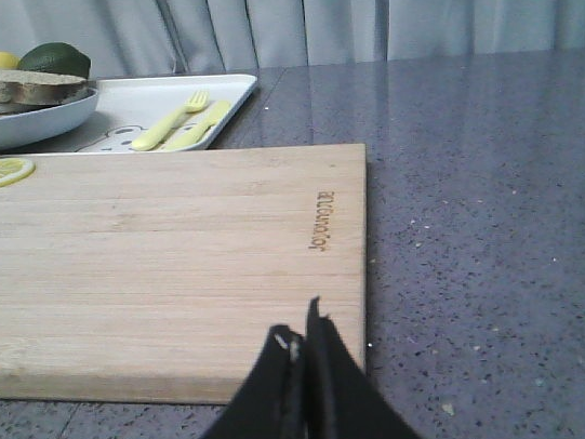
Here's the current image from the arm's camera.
At what distance from the camera does pixel <262, 162> appear? Roughly is fine.
Around 0.38 m.
Range to pixel <29, 218>? Roughly is fine.
It's roughly 0.33 m from the lens.
Which is the more distant of pixel <481, 148> and pixel <41, 21>?
pixel <41, 21>
Depth of pixel <64, 374> from the viewer? Roughly is fine.
That's 0.21 m.
How far into the scene is pixel <500, 28>, counting from the camera? Roughly is fine.
Estimated at 0.68 m.
